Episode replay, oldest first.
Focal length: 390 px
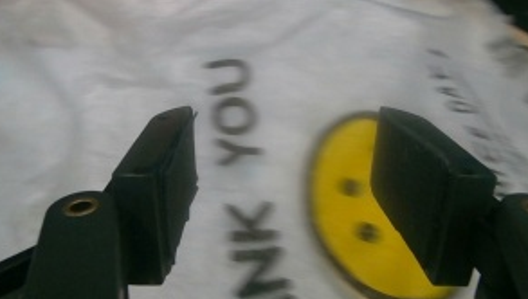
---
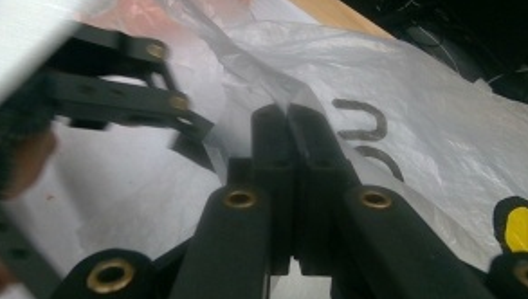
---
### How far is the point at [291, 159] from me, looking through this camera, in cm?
8.6

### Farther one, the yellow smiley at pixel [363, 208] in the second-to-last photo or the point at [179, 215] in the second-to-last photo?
yellow smiley at pixel [363, 208] in the second-to-last photo

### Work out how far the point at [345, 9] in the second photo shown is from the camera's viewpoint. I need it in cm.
49.5

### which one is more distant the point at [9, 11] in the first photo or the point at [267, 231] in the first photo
point at [9, 11] in the first photo

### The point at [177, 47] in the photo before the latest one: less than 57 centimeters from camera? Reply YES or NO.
YES.

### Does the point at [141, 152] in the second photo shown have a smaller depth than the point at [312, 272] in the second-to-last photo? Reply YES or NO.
NO.

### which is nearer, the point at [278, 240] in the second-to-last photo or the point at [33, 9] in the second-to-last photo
point at [278, 240] in the second-to-last photo

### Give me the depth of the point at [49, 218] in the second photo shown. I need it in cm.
22.6

